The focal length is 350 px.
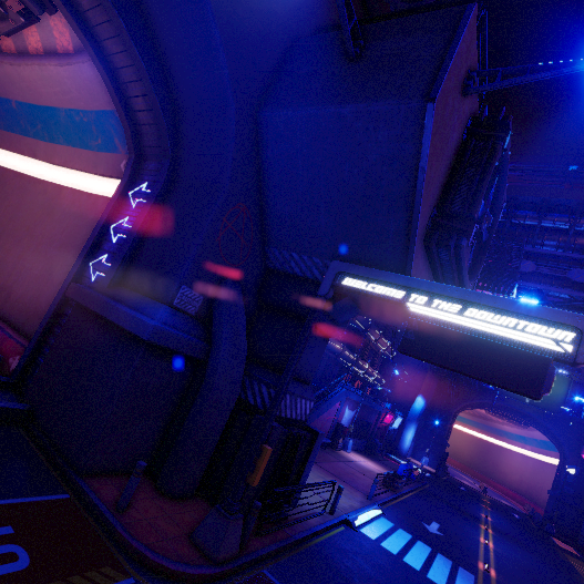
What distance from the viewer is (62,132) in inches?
602

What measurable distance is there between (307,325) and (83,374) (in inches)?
245

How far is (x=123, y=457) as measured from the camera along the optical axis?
894 cm

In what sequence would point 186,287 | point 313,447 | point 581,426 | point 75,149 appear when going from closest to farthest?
point 186,287
point 313,447
point 75,149
point 581,426

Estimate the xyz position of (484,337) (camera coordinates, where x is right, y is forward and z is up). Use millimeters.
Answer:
(3668, 7001, -878)

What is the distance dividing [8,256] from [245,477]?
14842 mm

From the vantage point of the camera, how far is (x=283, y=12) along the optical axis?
1036 cm

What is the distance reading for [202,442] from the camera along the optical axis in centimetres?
936

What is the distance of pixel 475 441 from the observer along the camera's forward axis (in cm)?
7500

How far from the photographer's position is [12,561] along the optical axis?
5.25m

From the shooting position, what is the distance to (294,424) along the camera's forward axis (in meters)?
12.0

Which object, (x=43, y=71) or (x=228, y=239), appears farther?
(x=43, y=71)

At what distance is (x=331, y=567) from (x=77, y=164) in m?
17.7

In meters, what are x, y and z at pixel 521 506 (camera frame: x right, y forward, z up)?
(33.80, 54.03, -31.92)

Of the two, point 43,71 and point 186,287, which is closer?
point 186,287

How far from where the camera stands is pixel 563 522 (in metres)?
42.1

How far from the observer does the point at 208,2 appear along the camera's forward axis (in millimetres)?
8406

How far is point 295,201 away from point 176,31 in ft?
17.8

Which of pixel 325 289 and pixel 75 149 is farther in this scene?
pixel 75 149

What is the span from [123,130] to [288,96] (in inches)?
277

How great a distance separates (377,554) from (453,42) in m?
15.0

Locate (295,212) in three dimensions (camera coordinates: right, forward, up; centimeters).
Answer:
(7, 1095, 244)

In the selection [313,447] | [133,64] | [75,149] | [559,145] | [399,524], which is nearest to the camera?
[133,64]
